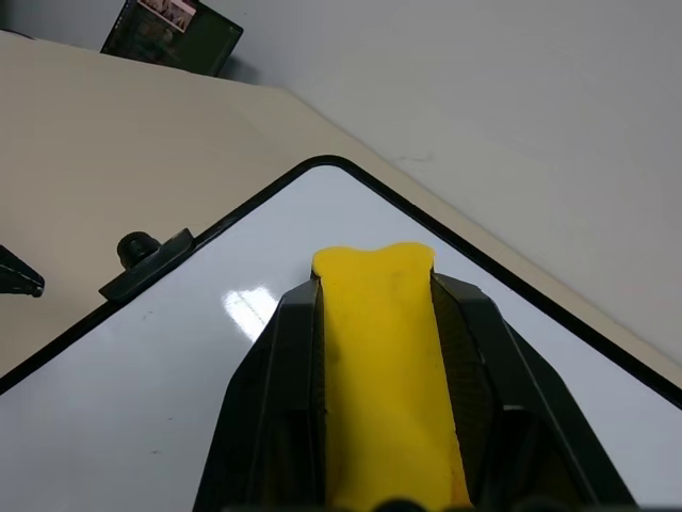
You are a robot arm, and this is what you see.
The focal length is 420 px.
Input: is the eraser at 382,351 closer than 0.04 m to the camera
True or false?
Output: False
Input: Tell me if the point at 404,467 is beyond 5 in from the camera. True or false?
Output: False
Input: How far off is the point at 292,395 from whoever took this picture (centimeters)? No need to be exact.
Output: About 6 cm from the camera.
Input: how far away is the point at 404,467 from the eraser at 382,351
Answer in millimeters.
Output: That's roughly 24 mm.
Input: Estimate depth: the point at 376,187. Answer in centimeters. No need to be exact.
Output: Its depth is about 15 cm.
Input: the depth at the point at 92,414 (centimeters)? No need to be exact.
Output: Its depth is about 11 cm.
